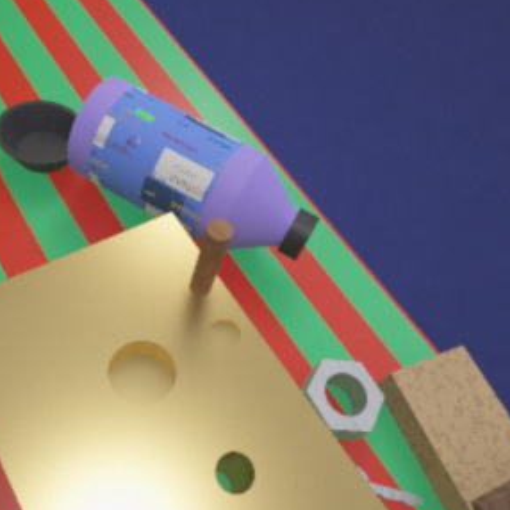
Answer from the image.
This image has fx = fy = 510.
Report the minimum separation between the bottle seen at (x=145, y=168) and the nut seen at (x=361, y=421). roughly 6.1 centimetres
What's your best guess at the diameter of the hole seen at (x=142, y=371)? roughly 3.1 centimetres
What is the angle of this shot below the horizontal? roughly 53°
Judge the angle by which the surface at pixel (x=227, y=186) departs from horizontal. roughly 33°
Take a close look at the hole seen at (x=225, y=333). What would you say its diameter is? roughly 1.6 centimetres
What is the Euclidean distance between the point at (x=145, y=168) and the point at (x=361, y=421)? roughly 18.1 centimetres
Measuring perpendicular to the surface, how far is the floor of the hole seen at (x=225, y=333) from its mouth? roughly 0.3 centimetres
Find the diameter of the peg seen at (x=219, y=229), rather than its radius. roughly 1.2 centimetres
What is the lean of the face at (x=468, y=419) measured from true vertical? roughly 90°
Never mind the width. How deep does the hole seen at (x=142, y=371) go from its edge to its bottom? roughly 1.7 centimetres
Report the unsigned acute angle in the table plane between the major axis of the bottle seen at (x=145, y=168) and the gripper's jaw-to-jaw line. roughly 29°
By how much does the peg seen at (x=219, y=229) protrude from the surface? roughly 5.0 centimetres
